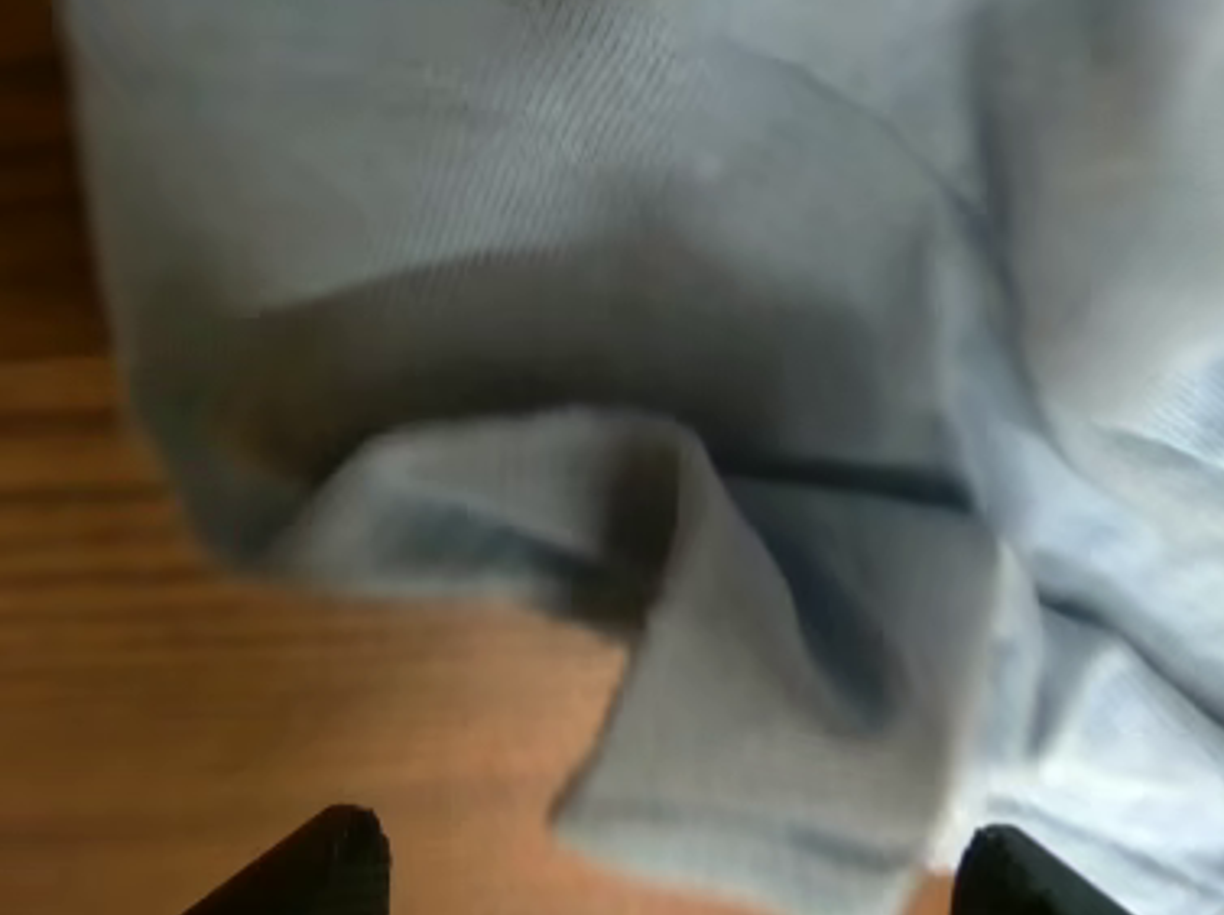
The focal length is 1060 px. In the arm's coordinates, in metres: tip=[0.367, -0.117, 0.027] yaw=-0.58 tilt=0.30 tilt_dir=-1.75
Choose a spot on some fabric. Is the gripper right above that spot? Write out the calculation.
Fabric: at (982, 306)
Going straight down, the gripper lands at: (661, 806)
Gap right in the image ~ 0.034 m
Gap up in the image ~ 0.034 m
Image right, in the arm's axes = (cos(yaw), sin(yaw)) = (cos(-0.58), sin(-0.58)) = (0.836, -0.548)
Image up, in the arm's axes = (-sin(yaw), cos(yaw)) = (0.548, 0.836)
Move = gap right * image right + gap up * image up = 0.034 * (0.836, -0.548) + 0.034 * (0.548, 0.836) = (0.047, 0.010) m
Target = tip + move = (0.367, -0.117) + (0.047, 0.010) = (0.414, -0.107) m
Distance to move = sqrt(0.047**2 + 0.010**2) = 0.048 m
Lined up (within 0.02 m)? 0.048 >= 0.02, so no
